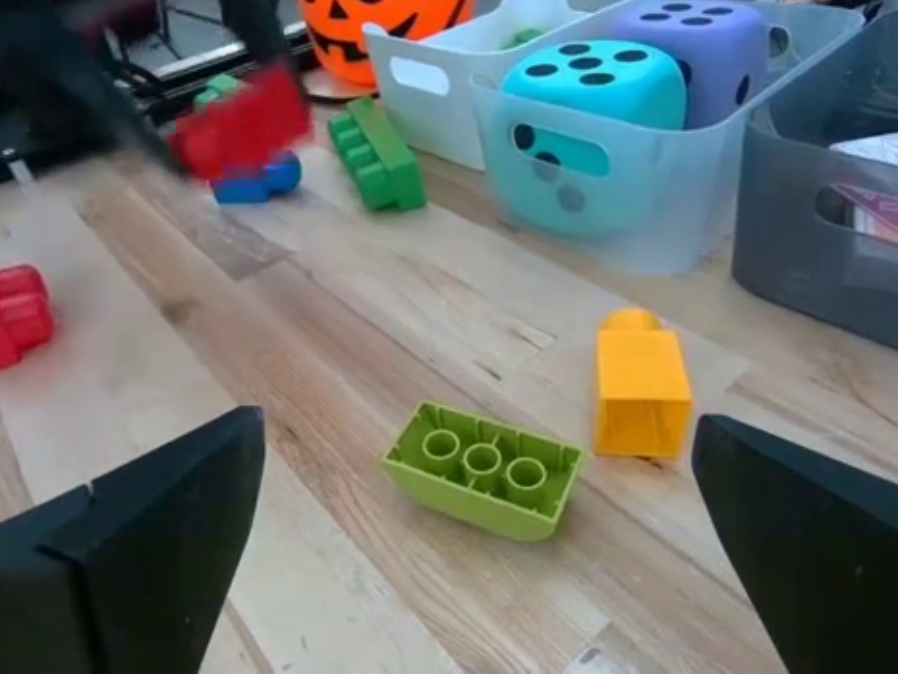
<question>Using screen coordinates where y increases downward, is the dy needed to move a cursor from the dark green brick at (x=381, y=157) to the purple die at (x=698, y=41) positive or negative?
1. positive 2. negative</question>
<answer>2.</answer>
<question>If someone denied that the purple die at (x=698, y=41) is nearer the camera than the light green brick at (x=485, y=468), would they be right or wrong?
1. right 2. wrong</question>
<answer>1.</answer>
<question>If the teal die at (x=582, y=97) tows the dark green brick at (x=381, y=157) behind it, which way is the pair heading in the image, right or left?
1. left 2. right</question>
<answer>2.</answer>
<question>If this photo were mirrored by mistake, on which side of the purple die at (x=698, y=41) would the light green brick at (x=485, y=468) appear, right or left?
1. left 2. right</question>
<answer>2.</answer>
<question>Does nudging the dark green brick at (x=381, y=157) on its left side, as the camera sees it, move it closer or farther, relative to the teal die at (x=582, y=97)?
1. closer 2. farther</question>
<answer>1.</answer>
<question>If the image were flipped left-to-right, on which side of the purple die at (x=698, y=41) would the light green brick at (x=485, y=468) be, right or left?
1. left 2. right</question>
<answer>2.</answer>
